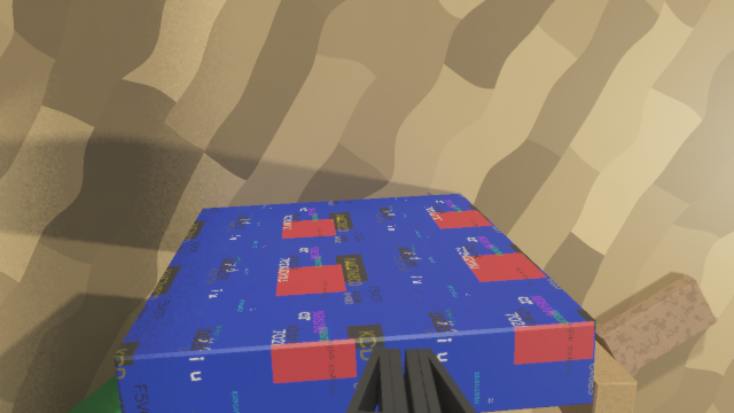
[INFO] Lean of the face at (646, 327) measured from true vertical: 90 deg
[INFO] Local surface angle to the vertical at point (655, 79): 90 deg
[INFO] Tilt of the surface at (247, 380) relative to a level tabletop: 0 deg
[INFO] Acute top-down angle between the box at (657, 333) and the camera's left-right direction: 32 deg
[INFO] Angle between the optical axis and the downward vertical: 14 deg
